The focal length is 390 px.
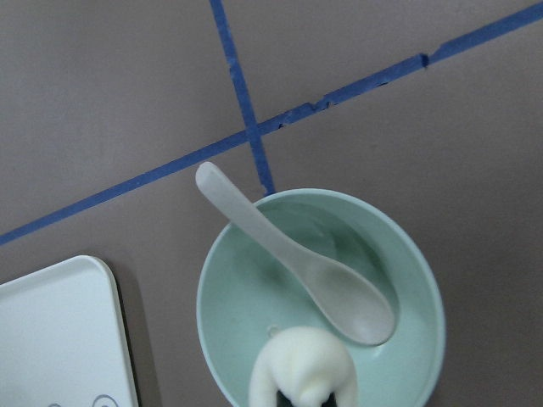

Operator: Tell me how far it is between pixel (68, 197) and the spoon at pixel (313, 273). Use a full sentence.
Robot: The distance separating pixel (68, 197) and the spoon at pixel (313, 273) is roughly 258 mm.
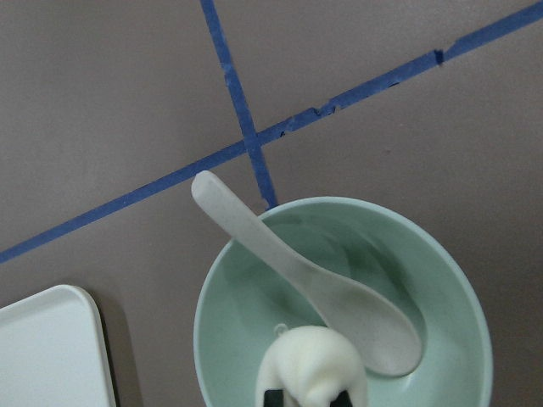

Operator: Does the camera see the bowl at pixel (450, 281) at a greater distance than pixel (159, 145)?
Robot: Nope
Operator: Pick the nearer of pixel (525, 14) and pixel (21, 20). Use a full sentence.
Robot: The nearer to the camera, of pixel (525, 14) and pixel (21, 20), is pixel (525, 14).
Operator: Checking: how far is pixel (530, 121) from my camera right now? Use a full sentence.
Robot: The distance between the lens and pixel (530, 121) is 210 mm.
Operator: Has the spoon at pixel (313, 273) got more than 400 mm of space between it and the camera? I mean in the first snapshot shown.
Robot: Nope
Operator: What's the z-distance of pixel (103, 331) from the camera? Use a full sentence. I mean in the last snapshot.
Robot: The camera is separated from pixel (103, 331) by 298 mm.
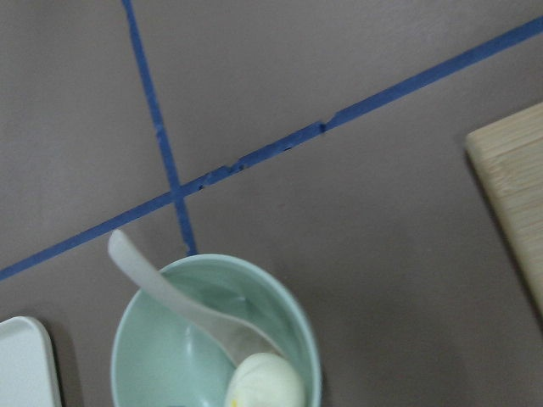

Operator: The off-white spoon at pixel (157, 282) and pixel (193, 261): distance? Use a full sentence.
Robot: The distance of the off-white spoon at pixel (157, 282) from pixel (193, 261) is about 25 mm.
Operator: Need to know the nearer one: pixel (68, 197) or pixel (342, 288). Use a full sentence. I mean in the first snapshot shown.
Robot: Between pixel (68, 197) and pixel (342, 288), the lens is nearest to pixel (342, 288).
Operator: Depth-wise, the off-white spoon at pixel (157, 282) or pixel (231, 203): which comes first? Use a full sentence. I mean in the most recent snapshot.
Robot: Of the off-white spoon at pixel (157, 282) and pixel (231, 203), the one in front from the camera's view is the off-white spoon at pixel (157, 282).
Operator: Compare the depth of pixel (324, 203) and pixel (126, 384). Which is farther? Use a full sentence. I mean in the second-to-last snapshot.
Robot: Looking at pixel (324, 203) and pixel (126, 384), the one further back is pixel (126, 384).
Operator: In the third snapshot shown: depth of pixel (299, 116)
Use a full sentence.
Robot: The distance from the camera to pixel (299, 116) comes out to 289 mm.
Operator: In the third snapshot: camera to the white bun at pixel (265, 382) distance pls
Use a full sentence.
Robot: The white bun at pixel (265, 382) has a depth from the camera of 240 mm.
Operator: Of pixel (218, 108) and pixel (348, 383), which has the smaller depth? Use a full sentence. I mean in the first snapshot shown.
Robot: Of pixel (348, 383) and pixel (218, 108), the one nearer the lens is pixel (348, 383).
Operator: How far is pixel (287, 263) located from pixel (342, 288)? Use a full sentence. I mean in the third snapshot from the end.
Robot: The distance of pixel (287, 263) from pixel (342, 288) is about 38 mm.
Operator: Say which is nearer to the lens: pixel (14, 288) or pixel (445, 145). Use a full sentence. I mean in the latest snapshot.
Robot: Measured from the camera, the closer of pixel (14, 288) and pixel (445, 145) is pixel (445, 145).
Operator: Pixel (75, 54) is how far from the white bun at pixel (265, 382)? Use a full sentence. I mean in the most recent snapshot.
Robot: Taking depth into account, the white bun at pixel (265, 382) and pixel (75, 54) are 350 mm apart.
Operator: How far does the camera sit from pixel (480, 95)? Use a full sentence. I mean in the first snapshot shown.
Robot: From the look of it, pixel (480, 95) is 237 mm from the camera.
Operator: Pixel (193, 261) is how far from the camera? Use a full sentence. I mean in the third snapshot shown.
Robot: Pixel (193, 261) sits 243 mm from the camera.
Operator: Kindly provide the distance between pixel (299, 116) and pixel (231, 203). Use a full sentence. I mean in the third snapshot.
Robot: Pixel (299, 116) and pixel (231, 203) sit about 82 mm from each other.
